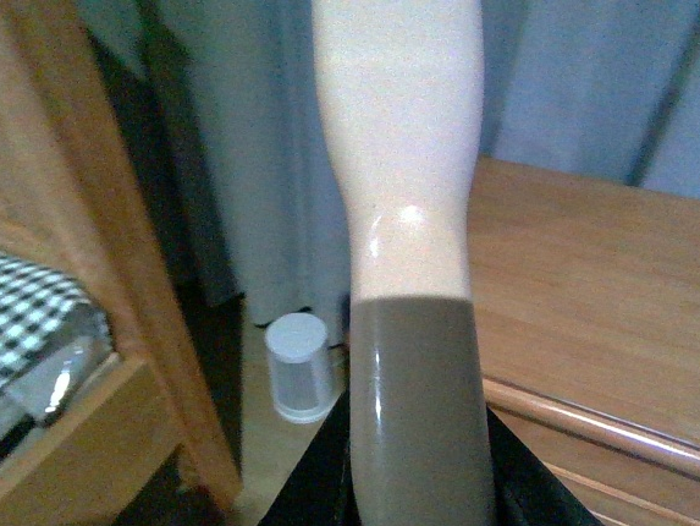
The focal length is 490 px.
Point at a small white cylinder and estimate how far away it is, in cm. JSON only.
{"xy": [302, 365], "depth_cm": 62.9}
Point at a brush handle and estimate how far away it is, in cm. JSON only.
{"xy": [403, 245], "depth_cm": 8.7}
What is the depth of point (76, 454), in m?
0.39
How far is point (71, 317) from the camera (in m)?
0.40
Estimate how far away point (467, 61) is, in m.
0.10
